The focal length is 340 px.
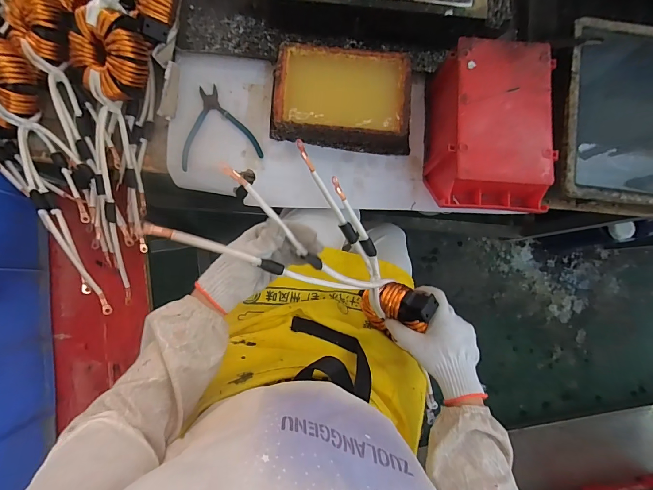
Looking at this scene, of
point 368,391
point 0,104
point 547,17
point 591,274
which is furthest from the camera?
point 591,274

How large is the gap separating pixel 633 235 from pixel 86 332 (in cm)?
147.5

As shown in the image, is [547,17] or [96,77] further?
[547,17]

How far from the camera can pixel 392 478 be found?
25.7 centimetres

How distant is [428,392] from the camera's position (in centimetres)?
60.3

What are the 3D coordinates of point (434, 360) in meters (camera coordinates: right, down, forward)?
(0.141, 0.151, 0.444)

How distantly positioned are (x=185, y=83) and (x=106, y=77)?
0.113 metres

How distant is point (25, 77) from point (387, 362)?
2.255 feet

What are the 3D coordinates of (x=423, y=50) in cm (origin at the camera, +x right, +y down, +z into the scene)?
(17.1, -34.2, 59.7)

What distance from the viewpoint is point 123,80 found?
49.1cm

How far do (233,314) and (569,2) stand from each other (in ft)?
2.749

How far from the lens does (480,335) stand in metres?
1.406

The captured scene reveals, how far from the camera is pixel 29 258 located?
0.561 m

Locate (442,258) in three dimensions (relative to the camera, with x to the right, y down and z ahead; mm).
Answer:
(472, 55, 1379)

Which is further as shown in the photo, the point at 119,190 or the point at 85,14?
the point at 119,190

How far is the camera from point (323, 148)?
1.891 ft

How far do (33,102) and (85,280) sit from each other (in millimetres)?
290

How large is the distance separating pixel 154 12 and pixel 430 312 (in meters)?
0.593

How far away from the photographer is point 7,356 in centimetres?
51.0

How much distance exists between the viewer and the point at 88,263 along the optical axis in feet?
1.933

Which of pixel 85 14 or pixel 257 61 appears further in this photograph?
pixel 257 61

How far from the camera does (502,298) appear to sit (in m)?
1.368

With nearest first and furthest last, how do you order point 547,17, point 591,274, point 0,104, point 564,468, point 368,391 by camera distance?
point 368,391, point 0,104, point 547,17, point 564,468, point 591,274
